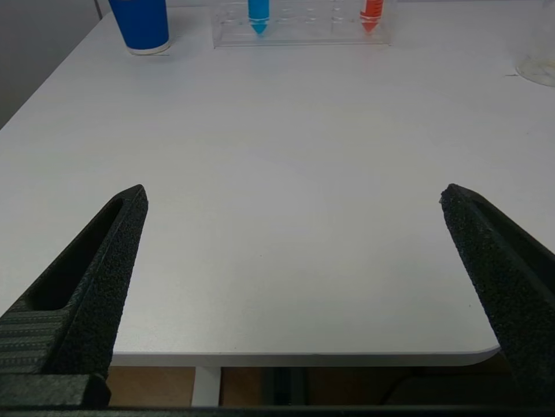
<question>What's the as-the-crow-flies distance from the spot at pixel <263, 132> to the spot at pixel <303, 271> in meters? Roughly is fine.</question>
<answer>The spot at pixel <303, 271> lies at a distance from the spot at pixel <263, 132> of about 0.17m.</answer>
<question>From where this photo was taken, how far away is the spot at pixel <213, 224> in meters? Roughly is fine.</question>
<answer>The camera is separated from the spot at pixel <213, 224> by 0.31m.</answer>
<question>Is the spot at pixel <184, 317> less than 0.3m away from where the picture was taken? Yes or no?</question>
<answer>Yes.</answer>
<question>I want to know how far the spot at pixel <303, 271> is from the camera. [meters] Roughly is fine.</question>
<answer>Along the camera's viewing axis, the spot at pixel <303, 271> is 0.28m out.</answer>
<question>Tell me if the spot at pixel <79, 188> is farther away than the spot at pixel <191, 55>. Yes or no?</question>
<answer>No.</answer>
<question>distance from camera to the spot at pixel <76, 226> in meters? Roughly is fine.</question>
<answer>Relative to the camera, the spot at pixel <76, 226> sits at a depth of 0.31m.</answer>
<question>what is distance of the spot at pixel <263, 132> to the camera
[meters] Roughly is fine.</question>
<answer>As far as I can tell, the spot at pixel <263, 132> is 0.39m from the camera.</answer>
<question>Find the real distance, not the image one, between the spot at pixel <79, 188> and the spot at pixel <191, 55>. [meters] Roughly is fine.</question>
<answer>The real-world distance between the spot at pixel <79, 188> and the spot at pixel <191, 55> is approximately 0.26m.</answer>
